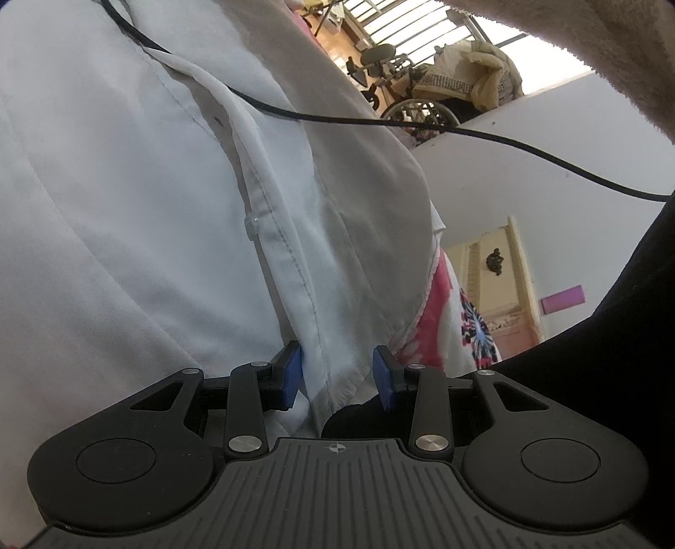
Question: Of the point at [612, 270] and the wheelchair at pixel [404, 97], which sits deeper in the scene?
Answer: wheelchair at pixel [404, 97]

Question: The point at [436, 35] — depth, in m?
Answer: 1.888

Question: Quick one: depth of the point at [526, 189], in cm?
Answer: 97.5

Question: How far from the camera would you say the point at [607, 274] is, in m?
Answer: 0.834

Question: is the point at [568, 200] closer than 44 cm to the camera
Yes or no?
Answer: No

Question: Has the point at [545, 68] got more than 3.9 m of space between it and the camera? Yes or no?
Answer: No

